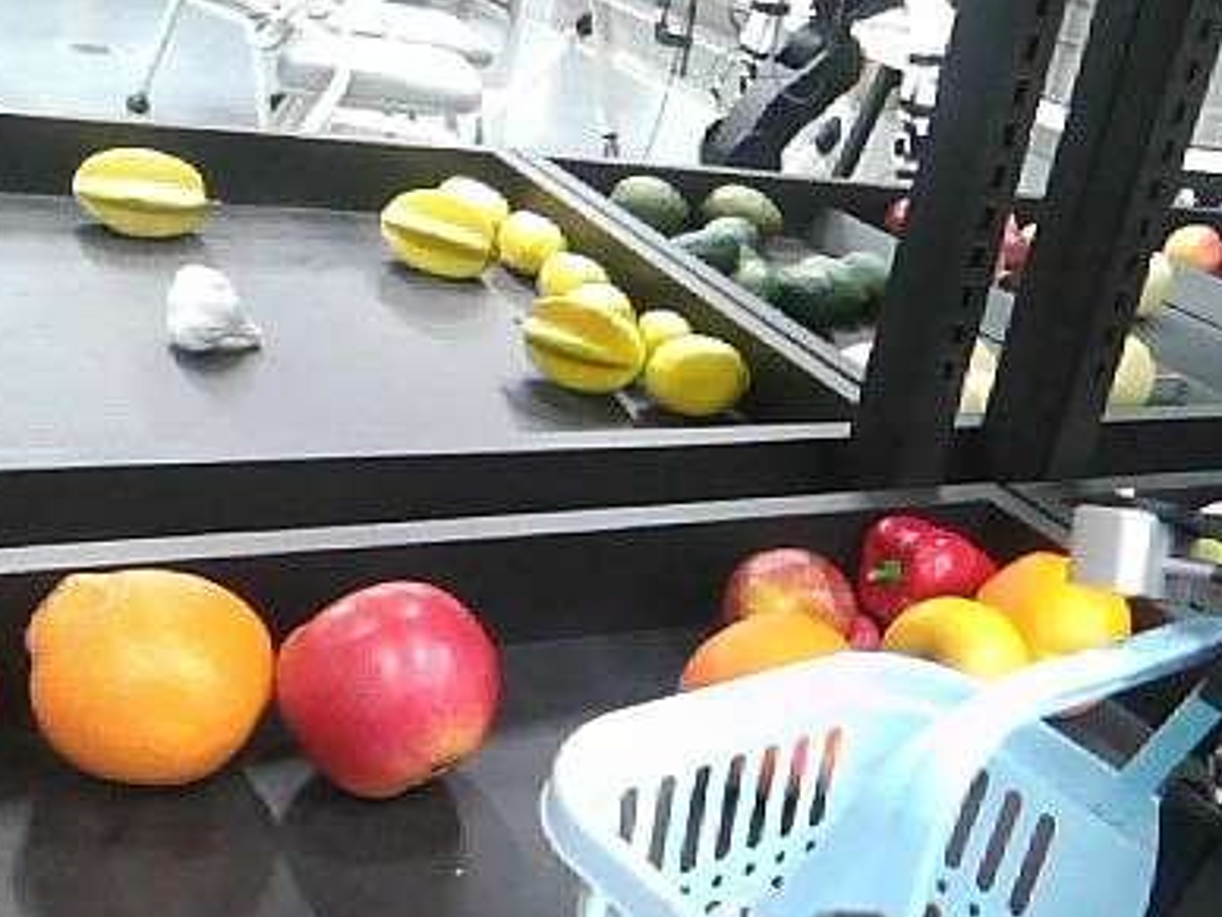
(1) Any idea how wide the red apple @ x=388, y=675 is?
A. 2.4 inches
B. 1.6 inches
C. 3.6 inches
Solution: C. 3.6 inches
